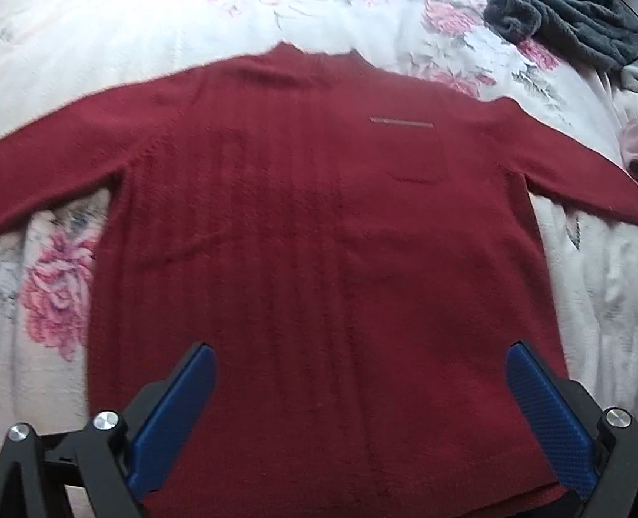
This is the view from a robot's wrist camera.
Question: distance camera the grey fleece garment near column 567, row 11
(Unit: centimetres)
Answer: about 56.3 centimetres

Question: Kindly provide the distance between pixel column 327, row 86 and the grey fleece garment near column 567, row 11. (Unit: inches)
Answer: about 27.8 inches

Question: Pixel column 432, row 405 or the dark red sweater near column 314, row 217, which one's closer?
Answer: pixel column 432, row 405

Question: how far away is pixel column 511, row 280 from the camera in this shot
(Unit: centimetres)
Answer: about 34.7 centimetres

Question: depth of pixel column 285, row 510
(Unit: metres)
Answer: about 0.236 metres

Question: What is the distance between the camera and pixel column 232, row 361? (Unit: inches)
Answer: about 11.0 inches

